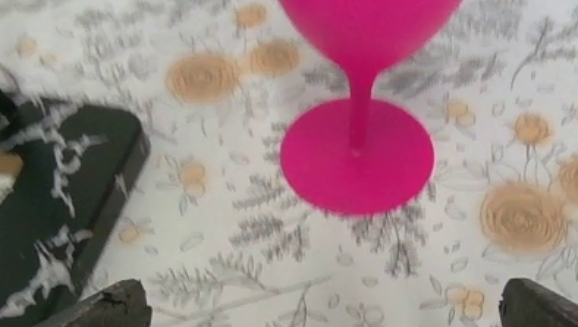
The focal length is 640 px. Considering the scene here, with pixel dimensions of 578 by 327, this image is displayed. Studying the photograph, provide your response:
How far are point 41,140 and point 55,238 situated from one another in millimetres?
58

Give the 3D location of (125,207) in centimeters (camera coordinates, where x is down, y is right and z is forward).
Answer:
(2.1, -7.6, 30.0)

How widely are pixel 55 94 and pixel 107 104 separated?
5.1 cm

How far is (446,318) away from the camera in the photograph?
25.5 centimetres

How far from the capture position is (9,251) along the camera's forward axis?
0.27 metres

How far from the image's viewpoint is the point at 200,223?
0.29m

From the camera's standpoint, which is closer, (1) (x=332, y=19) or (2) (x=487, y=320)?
(1) (x=332, y=19)

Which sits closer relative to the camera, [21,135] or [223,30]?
[21,135]

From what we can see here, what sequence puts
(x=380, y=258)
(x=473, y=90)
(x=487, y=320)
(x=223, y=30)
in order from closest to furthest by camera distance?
(x=487, y=320)
(x=380, y=258)
(x=473, y=90)
(x=223, y=30)

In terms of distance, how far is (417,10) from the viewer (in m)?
0.20

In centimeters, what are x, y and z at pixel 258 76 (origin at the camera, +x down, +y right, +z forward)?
(-4.6, -1.6, 35.0)

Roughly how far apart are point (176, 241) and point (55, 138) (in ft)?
0.25

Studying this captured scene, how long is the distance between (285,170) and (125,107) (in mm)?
96

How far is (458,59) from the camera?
0.35 meters

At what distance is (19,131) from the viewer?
0.31 metres

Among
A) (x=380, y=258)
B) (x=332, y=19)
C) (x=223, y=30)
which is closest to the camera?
(x=332, y=19)

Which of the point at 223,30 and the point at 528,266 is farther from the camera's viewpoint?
the point at 223,30

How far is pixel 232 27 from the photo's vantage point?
377 mm

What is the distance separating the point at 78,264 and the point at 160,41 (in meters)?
0.15

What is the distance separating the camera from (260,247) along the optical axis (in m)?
0.28

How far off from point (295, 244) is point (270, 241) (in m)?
0.01

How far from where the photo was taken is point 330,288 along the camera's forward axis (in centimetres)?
26.7

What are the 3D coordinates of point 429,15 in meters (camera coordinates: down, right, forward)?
(-0.048, 0.046, 0.209)
